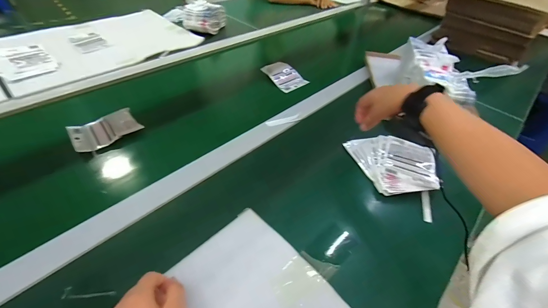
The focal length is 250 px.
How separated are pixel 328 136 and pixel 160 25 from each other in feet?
2.521

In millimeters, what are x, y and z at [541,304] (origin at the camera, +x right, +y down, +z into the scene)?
(214, 121, 199)

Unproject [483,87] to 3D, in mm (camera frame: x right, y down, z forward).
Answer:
(655, -207, 776)

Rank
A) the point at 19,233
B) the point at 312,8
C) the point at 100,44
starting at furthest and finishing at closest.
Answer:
1. the point at 312,8
2. the point at 100,44
3. the point at 19,233

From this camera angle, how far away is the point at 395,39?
1609 mm

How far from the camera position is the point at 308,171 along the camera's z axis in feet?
2.283

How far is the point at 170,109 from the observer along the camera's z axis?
2.310 feet

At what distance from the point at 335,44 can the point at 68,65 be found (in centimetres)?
135.4

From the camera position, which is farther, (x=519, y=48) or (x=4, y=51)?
(x=519, y=48)

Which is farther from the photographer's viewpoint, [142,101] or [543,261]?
[142,101]

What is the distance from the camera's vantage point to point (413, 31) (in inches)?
57.38

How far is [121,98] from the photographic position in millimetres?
647

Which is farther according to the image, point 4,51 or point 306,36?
point 306,36

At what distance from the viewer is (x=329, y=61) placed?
156.9 cm

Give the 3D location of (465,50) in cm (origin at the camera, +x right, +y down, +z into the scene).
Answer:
(77.1, -41.9, 100.1)

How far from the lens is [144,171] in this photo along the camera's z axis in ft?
2.100

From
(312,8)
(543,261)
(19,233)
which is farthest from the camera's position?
(312,8)

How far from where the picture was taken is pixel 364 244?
0.610 metres

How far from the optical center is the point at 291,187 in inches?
27.91

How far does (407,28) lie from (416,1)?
0.147 meters

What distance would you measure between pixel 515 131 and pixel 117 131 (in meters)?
1.035

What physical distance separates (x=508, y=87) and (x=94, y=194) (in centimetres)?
114.5

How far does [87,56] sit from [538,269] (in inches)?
41.08
